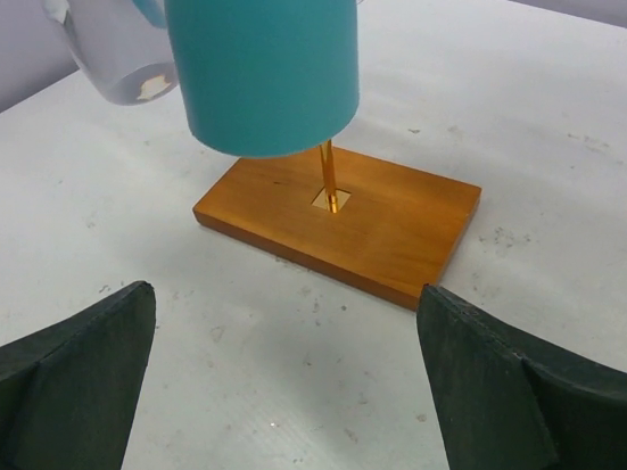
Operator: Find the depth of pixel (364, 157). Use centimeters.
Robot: 44.2
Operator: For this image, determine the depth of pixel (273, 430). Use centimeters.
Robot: 31.2
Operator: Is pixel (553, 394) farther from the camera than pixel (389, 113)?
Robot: no
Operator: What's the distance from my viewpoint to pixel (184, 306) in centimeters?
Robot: 38.3
